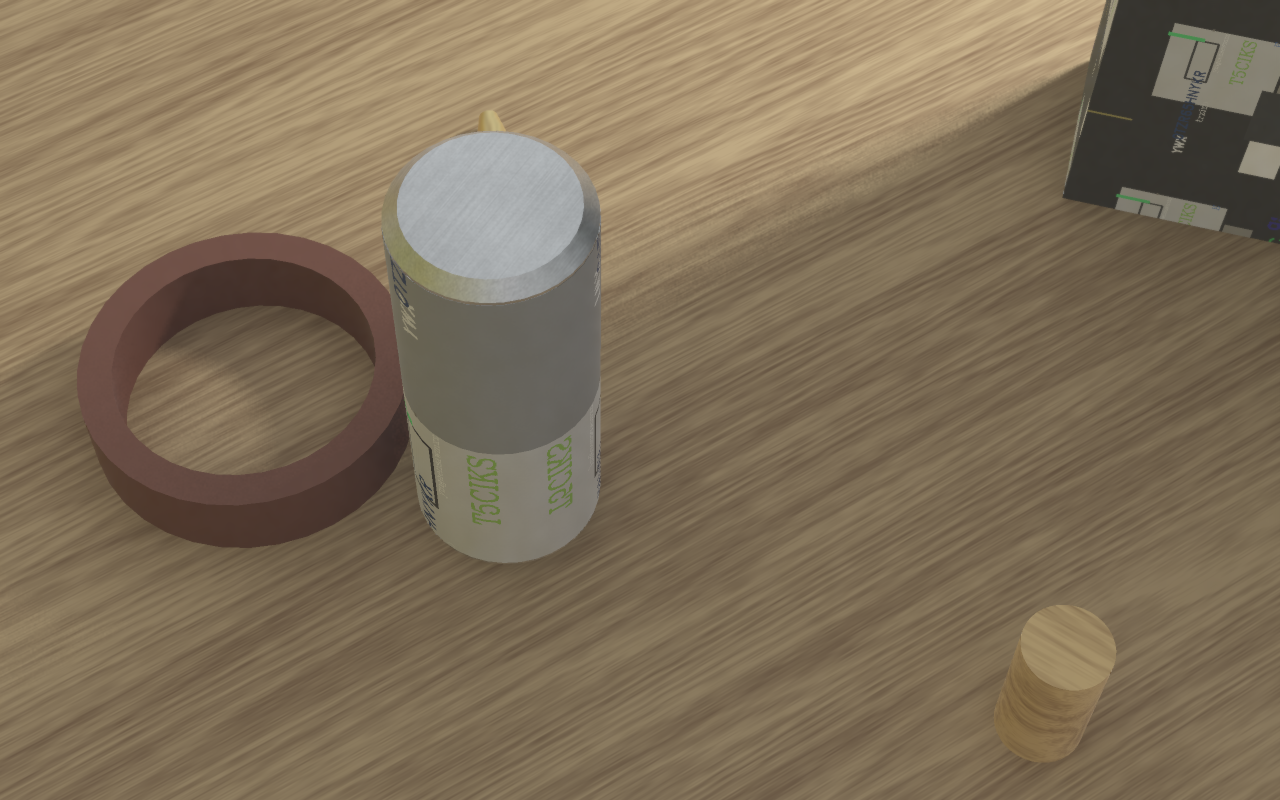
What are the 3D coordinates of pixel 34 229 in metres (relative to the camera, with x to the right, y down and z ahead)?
(-0.191, -0.054, 0.678)

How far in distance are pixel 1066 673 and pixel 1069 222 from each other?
18.9 centimetres

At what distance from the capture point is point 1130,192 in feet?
2.231

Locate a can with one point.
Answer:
(499, 340)

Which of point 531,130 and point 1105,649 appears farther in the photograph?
point 531,130

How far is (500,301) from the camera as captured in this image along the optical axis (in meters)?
0.505

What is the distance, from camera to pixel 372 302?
63.5 centimetres

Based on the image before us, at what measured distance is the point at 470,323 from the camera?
512mm

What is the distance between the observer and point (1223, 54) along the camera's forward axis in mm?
622

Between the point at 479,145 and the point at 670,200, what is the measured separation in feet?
0.558

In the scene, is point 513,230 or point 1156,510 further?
point 1156,510

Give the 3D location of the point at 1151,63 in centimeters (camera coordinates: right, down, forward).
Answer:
(15.1, -9.9, 63.2)

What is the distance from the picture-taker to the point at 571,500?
595 mm

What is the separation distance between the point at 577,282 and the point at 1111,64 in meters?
0.209

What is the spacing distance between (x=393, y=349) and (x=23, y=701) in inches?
5.61

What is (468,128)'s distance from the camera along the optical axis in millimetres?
704

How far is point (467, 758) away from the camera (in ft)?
1.906

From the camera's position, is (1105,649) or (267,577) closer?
(1105,649)
